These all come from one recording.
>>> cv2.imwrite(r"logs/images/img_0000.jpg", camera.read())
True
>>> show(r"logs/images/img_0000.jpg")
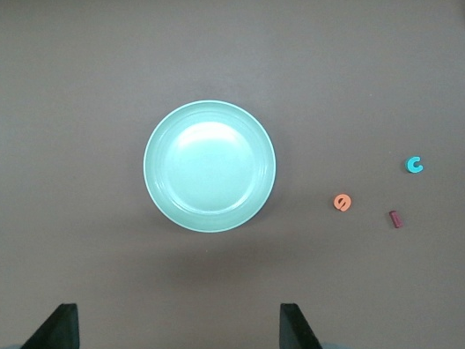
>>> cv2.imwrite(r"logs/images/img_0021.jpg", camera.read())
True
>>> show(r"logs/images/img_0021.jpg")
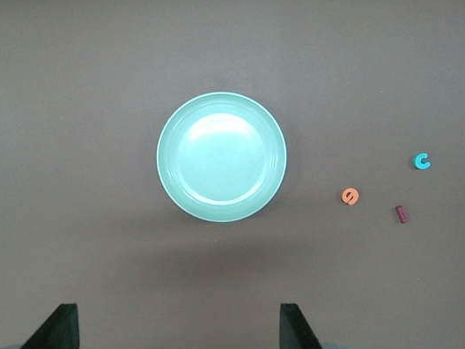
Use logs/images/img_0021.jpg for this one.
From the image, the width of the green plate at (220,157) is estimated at 19.6 centimetres.
